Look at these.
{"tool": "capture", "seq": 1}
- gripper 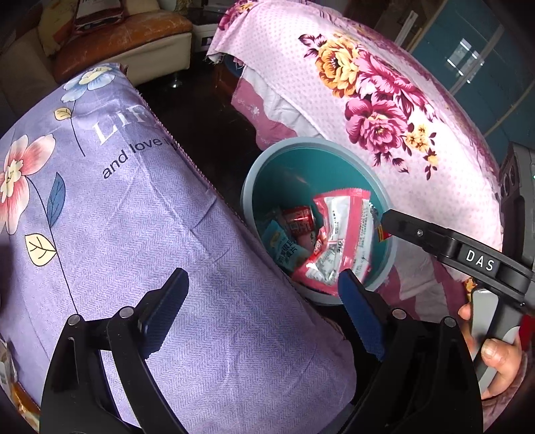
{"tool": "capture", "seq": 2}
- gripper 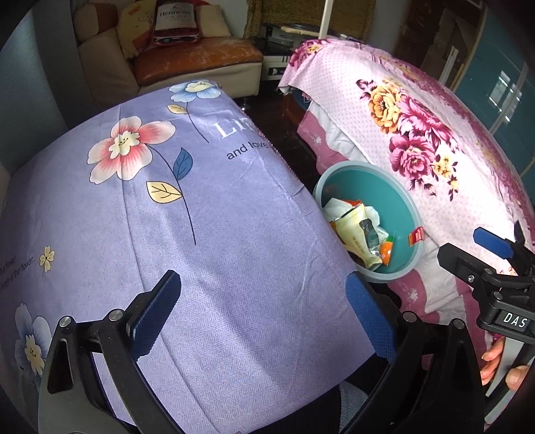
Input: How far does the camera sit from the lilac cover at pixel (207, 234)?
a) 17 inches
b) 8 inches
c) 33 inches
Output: b
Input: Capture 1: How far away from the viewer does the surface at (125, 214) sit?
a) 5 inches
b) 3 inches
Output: a
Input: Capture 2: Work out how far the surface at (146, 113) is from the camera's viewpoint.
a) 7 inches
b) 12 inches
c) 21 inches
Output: b
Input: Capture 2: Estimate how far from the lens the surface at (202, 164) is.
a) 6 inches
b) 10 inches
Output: b
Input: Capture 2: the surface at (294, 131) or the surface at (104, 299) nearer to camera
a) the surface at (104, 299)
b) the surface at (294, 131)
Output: a
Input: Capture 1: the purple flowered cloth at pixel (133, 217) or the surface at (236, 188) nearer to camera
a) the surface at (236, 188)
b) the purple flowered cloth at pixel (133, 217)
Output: b
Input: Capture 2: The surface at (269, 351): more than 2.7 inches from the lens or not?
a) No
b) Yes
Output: b
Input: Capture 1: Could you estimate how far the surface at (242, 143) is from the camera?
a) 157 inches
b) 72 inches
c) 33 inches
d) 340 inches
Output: c
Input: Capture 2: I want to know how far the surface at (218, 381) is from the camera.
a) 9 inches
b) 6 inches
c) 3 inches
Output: b
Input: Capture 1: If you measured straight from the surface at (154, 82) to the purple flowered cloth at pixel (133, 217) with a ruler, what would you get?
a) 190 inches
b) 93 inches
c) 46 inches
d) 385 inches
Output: c
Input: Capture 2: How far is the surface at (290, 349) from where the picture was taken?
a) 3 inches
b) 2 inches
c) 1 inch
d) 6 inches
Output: d
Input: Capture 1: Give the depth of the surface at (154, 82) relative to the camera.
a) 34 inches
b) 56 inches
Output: a
